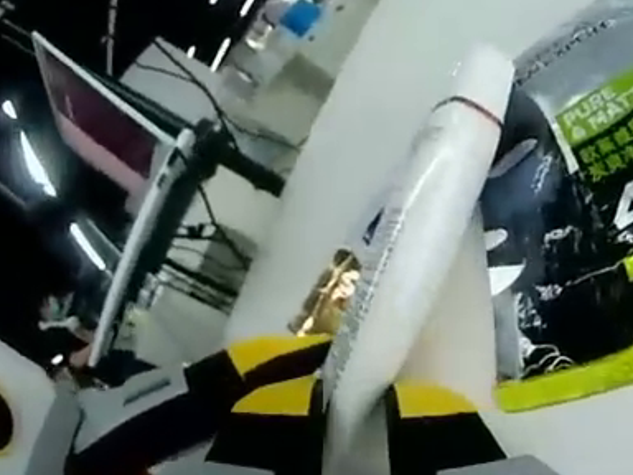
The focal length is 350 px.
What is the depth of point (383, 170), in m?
0.224
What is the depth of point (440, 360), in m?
0.115
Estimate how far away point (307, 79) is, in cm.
301.7
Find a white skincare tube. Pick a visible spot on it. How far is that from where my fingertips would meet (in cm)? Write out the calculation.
Where the fingertips would meet: pixel (385, 369), depth ≈ 12.8 cm
White skincare tube: pixel (407, 258), depth ≈ 11.0 cm
Forward = object depth − fingertip depth = 11.0 − 12.8 = -1.8 cm
Right of the fingertips ≈ 0.5 cm
Down from the fingertips ≈ -4.5 cm
Total distance = √(forward² + right² + down²) = √((-1.8)² + 0.5² + (-4.5)²) = 4.9 cm
